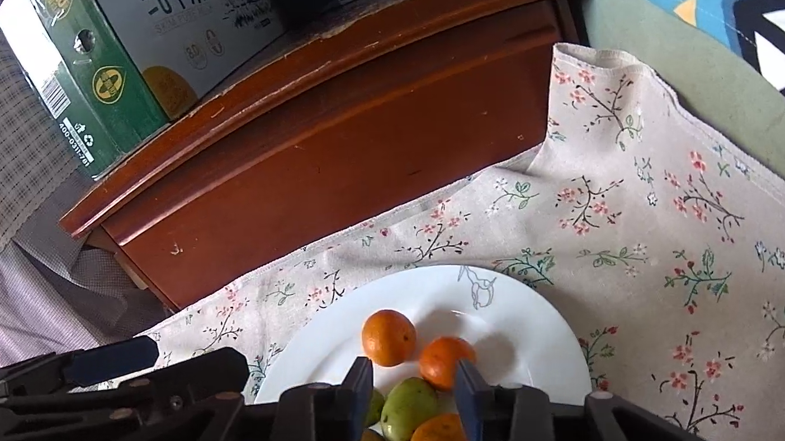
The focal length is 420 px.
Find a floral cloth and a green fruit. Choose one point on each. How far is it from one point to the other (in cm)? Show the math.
Floral cloth: pixel (705, 288), depth ≈ 19.1 cm
Green fruit: pixel (410, 404), depth ≈ 19.9 cm
Difference across the image ≈ 17.5 cm
Depth difference = 19.9 - 19.1 = 0.8 cm
Total distance = √(difference across the image² + depth difference²) = √(17.5² + 0.8²) = 17.5 cm
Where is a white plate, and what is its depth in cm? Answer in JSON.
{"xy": [521, 339], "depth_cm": 21.9}
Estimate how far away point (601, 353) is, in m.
0.203
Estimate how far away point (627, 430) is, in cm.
7.4
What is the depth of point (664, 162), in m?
0.203
